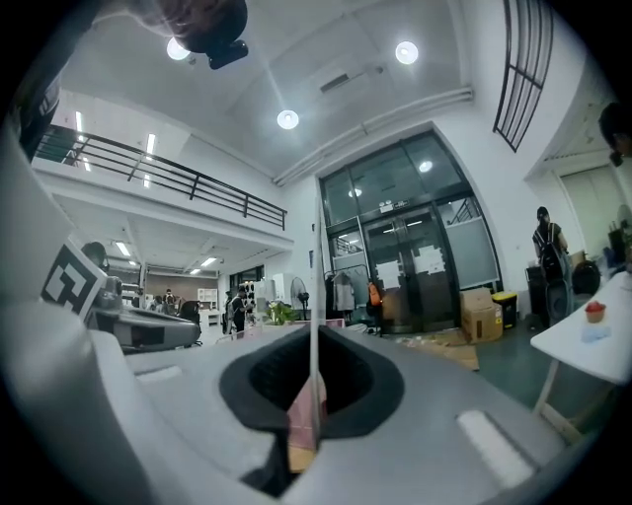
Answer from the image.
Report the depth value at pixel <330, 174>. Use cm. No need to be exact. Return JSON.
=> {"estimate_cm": 421}
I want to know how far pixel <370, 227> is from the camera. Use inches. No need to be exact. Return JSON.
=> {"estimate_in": 129}
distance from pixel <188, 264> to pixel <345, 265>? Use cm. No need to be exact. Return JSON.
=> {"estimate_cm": 566}
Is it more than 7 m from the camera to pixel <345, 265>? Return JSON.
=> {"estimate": false}
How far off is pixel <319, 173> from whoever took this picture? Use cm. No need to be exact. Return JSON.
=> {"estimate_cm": 413}
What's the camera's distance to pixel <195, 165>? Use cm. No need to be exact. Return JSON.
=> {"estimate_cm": 246}
